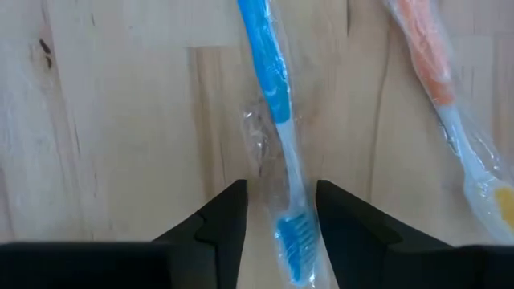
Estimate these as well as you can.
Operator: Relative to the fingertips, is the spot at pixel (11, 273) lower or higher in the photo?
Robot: lower
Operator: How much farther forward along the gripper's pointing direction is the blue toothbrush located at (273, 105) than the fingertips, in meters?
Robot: 0.010
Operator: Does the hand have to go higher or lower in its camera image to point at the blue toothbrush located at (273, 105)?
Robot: up
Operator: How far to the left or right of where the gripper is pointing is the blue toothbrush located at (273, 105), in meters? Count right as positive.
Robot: -0.004
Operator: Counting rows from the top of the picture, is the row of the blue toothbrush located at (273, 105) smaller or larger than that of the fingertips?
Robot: smaller
